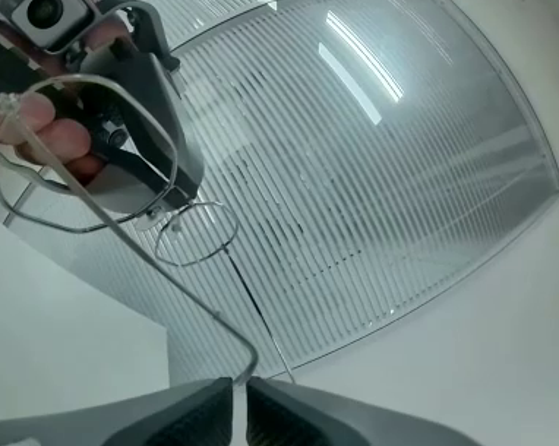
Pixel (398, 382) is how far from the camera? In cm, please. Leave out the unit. 44.4
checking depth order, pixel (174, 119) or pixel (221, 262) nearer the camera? pixel (174, 119)
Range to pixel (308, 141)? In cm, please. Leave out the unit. 59.3
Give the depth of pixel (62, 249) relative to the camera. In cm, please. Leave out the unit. 55.8
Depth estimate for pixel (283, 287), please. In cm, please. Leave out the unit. 55.7
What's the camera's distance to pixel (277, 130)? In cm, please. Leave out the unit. 59.3
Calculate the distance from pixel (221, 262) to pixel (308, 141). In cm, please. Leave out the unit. 39.3
